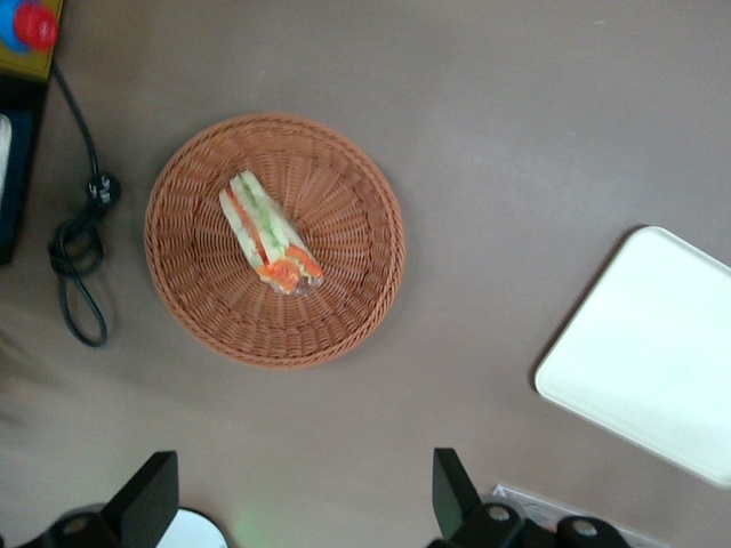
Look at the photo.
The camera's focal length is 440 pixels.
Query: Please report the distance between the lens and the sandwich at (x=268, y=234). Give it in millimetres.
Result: About 452 millimetres.
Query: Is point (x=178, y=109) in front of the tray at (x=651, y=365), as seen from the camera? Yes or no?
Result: Yes.
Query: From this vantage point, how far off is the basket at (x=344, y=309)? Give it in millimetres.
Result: About 555 millimetres.
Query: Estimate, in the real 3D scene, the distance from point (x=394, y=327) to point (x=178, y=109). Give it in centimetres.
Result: About 37.2 centimetres.
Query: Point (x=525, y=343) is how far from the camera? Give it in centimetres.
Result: About 59.2 centimetres.
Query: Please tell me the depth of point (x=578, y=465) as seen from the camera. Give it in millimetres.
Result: About 637 millimetres.
